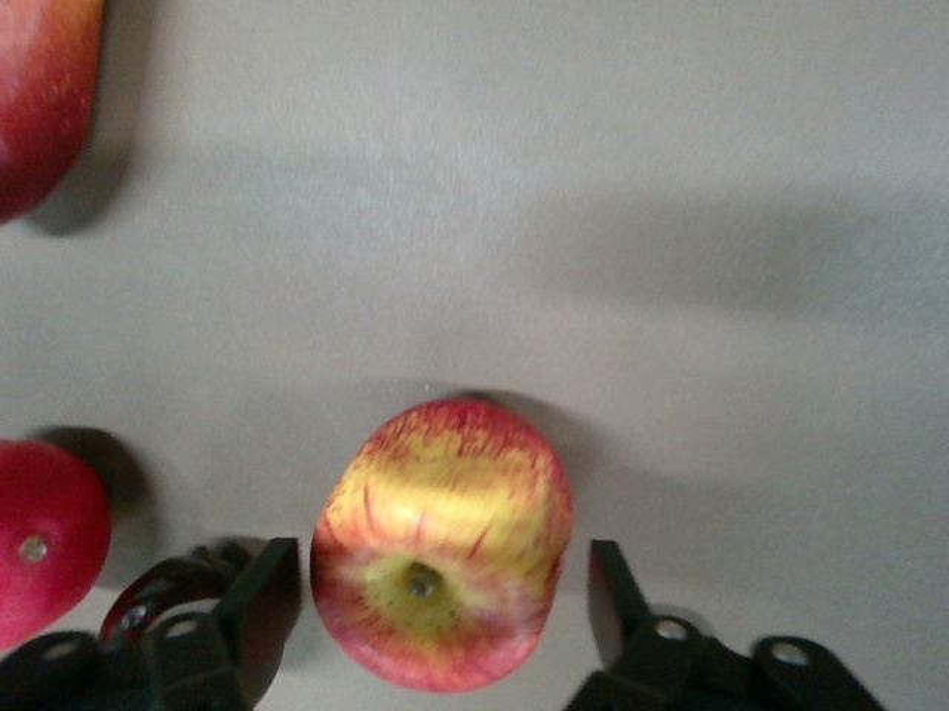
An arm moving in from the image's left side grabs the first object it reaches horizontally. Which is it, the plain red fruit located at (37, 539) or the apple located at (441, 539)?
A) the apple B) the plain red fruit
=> B
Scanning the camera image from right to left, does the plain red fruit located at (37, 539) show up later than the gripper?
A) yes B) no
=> A
